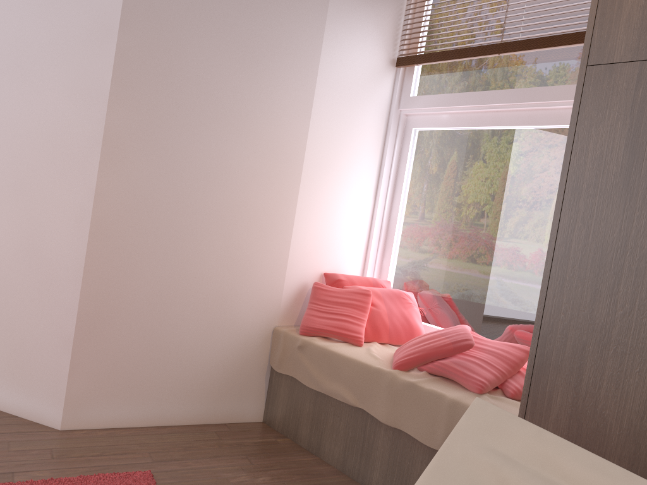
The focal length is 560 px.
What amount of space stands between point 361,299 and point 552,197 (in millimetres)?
1078

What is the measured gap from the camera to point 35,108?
2.61m

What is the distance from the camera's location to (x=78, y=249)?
253 cm

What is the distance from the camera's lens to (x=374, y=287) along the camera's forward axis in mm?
3164

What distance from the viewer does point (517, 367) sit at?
7.77ft

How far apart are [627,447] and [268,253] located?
183cm

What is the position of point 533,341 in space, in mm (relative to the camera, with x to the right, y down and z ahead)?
(739, 350, 1972)

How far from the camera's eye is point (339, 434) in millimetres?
2616

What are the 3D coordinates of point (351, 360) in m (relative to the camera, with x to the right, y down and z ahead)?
(0.13, 0.54, 2.58)

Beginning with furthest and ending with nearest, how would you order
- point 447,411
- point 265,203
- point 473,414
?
point 265,203
point 447,411
point 473,414

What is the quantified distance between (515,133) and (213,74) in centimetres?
155

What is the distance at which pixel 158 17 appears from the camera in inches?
100

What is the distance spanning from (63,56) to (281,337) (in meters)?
1.71

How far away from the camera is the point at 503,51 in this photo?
2.80 meters

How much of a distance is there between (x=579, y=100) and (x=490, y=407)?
117cm

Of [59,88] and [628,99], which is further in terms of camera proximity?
[59,88]

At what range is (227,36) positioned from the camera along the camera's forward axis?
272 centimetres

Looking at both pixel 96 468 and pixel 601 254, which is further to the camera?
pixel 96 468

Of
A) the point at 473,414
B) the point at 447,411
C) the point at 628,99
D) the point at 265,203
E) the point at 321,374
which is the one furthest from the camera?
the point at 265,203

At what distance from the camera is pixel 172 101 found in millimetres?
2624

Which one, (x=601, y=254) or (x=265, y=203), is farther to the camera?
(x=265, y=203)

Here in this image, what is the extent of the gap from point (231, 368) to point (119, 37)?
5.51ft

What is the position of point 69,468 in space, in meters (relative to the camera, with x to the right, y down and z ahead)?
(-1.01, 0.90, 2.22)
